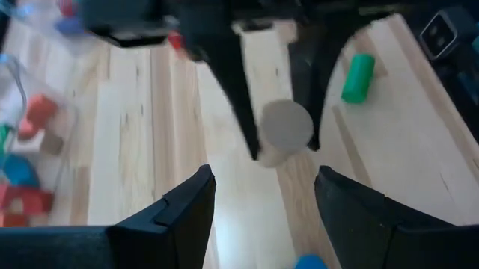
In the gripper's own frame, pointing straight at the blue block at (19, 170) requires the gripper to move down.
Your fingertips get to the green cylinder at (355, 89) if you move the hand 129 mm to the right, 9 mm up and 204 mm forward.
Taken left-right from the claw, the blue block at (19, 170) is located 331 mm to the left.
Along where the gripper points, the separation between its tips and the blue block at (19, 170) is 210 mm.
